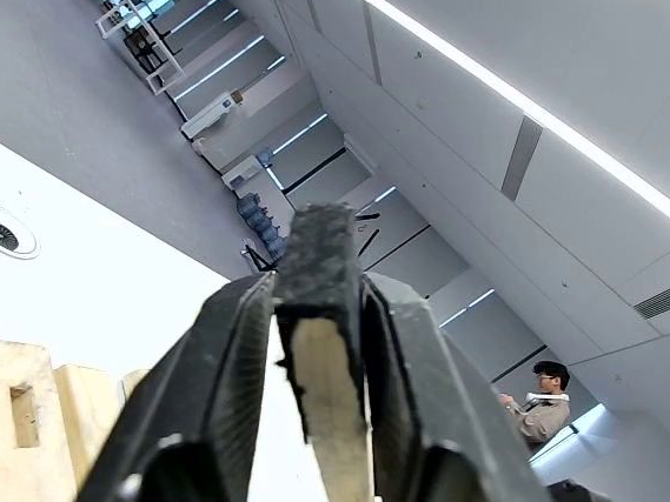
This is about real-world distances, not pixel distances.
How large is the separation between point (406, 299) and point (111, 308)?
1.250 ft

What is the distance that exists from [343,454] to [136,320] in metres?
0.378

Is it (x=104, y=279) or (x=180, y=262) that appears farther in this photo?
(x=180, y=262)

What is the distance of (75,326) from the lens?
303mm

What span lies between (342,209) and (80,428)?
0.795 ft

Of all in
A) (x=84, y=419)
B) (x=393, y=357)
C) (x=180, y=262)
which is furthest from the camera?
(x=180, y=262)

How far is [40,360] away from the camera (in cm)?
22.1

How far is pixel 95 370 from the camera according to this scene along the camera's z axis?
0.263 m

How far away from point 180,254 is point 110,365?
13.07 inches

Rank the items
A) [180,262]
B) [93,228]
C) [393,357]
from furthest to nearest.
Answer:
[180,262] → [93,228] → [393,357]

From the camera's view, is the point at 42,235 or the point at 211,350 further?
the point at 42,235

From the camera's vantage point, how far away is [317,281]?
0.068 m

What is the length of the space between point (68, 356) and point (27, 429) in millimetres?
98

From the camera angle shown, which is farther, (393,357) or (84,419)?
(84,419)

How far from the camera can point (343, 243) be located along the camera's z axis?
80 mm

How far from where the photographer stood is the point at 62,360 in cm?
27.0

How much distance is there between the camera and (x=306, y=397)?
0.236 feet

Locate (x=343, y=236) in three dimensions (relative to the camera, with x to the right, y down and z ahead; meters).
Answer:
(0.002, -0.003, 0.083)

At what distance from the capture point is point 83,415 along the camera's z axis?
22.9cm

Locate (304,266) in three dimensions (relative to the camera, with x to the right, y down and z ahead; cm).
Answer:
(-0.6, 0.3, 7.3)

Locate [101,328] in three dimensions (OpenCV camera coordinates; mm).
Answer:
(-222, 74, 331)

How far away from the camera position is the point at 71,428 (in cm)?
22.1
